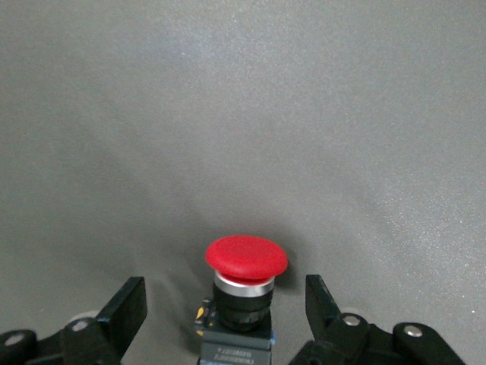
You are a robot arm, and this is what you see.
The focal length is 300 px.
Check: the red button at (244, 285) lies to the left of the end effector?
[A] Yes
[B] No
[B] No
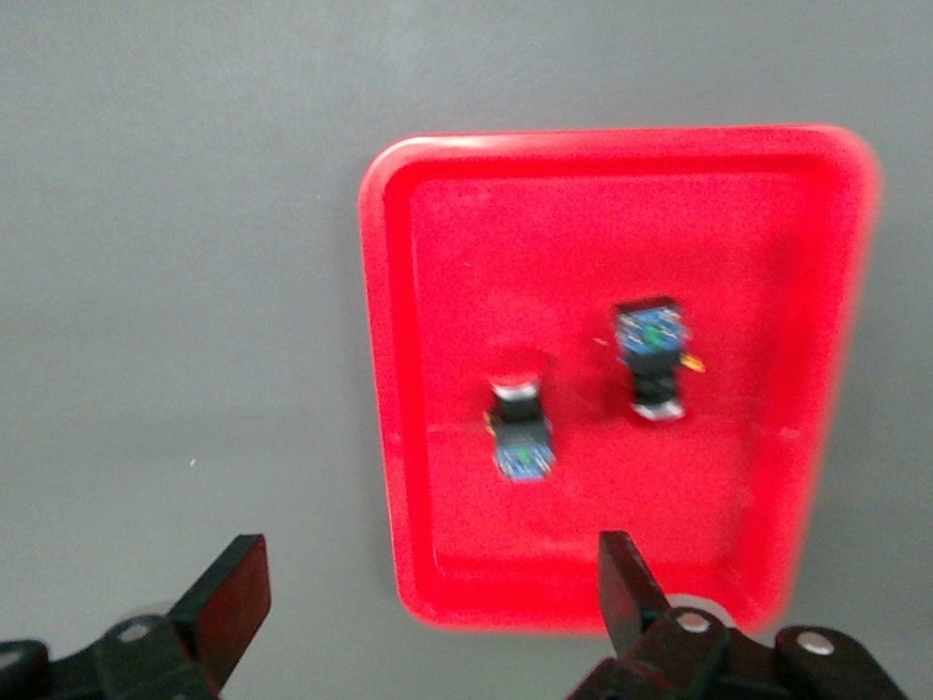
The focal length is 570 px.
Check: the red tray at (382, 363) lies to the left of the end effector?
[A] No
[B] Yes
[B] Yes
